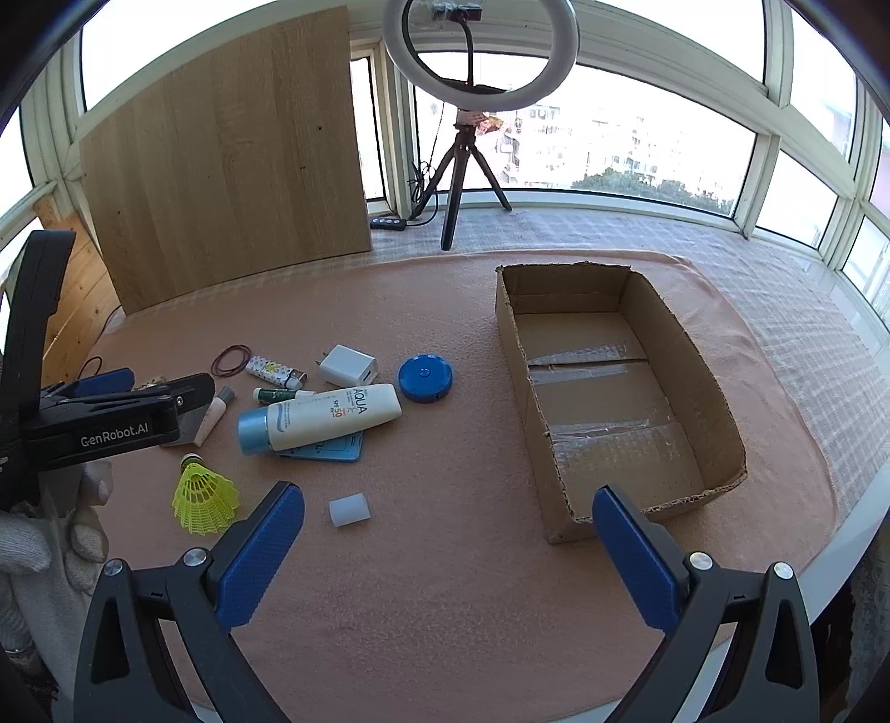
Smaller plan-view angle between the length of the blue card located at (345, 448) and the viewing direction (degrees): 76 degrees
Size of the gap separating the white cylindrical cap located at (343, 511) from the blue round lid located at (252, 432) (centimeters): 6.9 centimetres
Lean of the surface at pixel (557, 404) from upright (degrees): 89 degrees
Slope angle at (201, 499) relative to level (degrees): 54 degrees
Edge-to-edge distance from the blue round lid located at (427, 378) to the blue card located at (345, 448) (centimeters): 5.3 centimetres
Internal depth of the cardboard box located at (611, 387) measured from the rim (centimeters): 6.0 centimetres
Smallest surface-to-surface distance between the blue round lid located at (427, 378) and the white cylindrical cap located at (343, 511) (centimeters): 9.8 centimetres
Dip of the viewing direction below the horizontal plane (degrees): 48 degrees
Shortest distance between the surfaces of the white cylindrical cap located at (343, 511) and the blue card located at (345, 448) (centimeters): 3.6 centimetres
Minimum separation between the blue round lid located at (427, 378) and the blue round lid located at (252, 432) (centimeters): 12.0 centimetres
